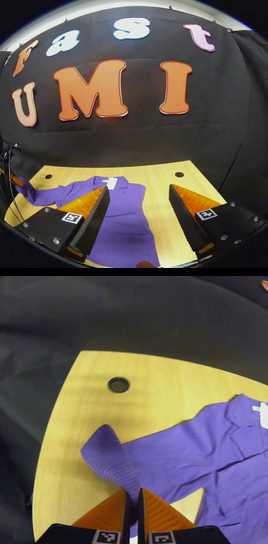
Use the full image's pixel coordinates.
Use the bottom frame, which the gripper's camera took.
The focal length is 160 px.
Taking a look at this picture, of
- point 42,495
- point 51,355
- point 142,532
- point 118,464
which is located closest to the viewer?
point 142,532

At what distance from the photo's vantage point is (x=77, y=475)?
251 millimetres

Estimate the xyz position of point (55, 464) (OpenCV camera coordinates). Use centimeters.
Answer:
(-15.6, 11.8, 25.8)

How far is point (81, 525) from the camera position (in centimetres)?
6.7

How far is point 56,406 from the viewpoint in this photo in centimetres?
33.1

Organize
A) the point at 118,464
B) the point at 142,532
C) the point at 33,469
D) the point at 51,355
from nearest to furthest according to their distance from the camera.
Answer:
1. the point at 142,532
2. the point at 118,464
3. the point at 51,355
4. the point at 33,469

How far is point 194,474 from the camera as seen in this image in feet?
0.873

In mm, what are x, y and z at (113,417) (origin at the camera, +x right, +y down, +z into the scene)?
(-45, 17, 329)

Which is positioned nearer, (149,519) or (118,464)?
(149,519)

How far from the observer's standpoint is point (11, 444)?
1.591 feet

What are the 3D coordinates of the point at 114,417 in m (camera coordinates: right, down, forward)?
(-0.043, 0.017, 0.330)

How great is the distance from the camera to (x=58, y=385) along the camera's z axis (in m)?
0.546

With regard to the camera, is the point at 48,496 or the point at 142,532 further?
the point at 48,496

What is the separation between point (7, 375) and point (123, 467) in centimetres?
59.3

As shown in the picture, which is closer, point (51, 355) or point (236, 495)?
point (236, 495)

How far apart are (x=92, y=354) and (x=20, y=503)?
2.270ft

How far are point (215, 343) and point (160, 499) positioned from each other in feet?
1.423

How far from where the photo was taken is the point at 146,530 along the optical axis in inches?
2.55

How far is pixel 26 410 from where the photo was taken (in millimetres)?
512

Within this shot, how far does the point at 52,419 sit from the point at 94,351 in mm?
277

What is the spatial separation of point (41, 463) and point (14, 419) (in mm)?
390

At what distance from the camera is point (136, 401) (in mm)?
357

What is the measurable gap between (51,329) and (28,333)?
0.299 feet
